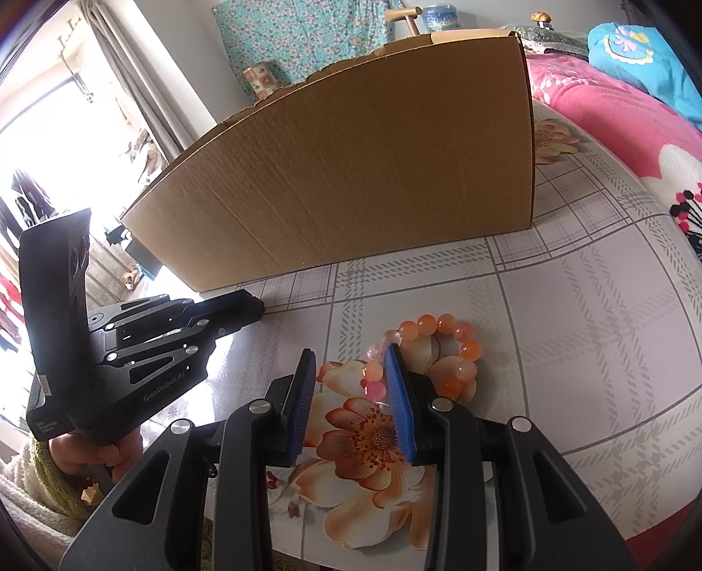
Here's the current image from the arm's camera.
Question: In terms of depth, which comes first from the camera: point column 340, row 130 or point column 201, row 402?
Answer: Point column 340, row 130.

Question: what depth is point column 308, row 280 at
Answer: 0.191 m.

Question: Of point column 334, row 135 and point column 302, row 280, which is a longer way from the camera?
Answer: Point column 302, row 280.

Question: Estimate depth: point column 270, row 118.
Answer: 0.101 m.

Question: How much distance separates the camera from point column 245, row 87?
Answer: 1.548 m.

Question: How far off is point column 245, row 87 from point column 201, row 402?
Answer: 2.271 m.

Question: Please compute the straight-line distance between point column 308, row 280 and point column 270, row 118.
Answer: 0.115 m.

